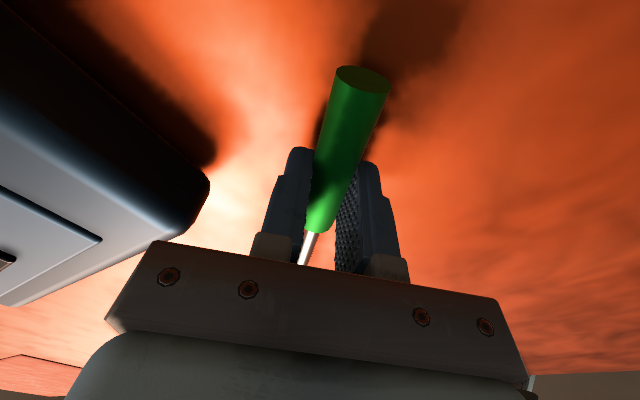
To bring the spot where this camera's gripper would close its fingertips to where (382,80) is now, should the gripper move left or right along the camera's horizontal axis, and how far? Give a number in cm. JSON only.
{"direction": "right", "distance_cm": 1.9}

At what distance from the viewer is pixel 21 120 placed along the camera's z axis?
8.1 centimetres

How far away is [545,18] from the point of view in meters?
0.088

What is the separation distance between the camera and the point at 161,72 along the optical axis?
109mm

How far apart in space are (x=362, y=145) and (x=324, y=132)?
1.5 cm

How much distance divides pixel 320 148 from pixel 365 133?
0.019 meters

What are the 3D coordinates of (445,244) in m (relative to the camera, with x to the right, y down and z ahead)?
(0.088, 0.031, 0.182)

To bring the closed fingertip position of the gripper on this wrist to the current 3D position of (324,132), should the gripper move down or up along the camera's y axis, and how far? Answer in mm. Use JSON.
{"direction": "up", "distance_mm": 18}

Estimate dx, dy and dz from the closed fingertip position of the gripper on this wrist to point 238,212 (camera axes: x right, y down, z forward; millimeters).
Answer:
(-57, 17, 40)

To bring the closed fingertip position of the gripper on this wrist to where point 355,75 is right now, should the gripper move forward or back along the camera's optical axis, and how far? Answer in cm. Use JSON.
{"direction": "back", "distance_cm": 4.2}

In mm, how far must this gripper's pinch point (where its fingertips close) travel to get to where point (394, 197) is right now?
46

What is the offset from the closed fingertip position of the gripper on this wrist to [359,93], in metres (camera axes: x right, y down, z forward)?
(0.009, -0.026, -0.049)

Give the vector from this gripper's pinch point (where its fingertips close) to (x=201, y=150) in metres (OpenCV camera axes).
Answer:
(-0.066, -0.018, 0.006)

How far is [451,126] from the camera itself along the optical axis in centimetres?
11.8

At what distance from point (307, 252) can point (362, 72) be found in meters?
0.110

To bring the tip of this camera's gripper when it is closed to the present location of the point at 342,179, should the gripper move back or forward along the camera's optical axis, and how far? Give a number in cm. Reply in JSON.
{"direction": "back", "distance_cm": 2.0}

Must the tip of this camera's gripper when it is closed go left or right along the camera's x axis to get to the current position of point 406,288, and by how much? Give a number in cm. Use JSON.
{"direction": "right", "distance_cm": 2.0}

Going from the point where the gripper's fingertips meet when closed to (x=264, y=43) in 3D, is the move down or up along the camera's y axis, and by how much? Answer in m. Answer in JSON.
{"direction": "up", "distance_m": 0.051}

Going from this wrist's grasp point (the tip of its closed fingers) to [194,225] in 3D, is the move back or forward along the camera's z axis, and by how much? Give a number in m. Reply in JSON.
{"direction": "forward", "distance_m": 0.053}

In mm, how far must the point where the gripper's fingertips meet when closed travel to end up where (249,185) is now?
50
